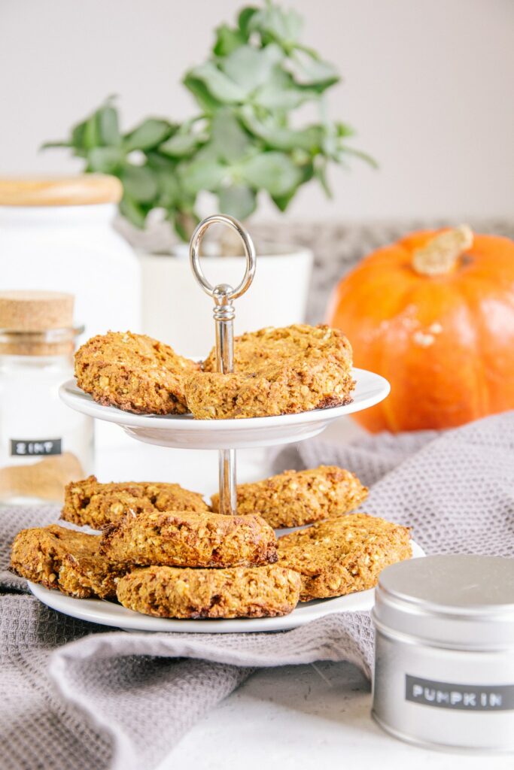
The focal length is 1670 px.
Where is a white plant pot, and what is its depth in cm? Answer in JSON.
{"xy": [195, 308], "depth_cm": 132.4}
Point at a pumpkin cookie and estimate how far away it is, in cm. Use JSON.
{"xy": [211, 591], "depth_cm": 81.2}
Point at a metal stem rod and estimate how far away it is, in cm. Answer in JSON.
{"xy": [224, 337], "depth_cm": 87.9}
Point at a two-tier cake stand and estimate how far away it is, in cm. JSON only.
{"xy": [226, 449], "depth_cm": 86.3}
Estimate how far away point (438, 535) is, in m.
1.011
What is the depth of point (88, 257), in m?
1.246
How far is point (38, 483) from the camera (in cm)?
109.4
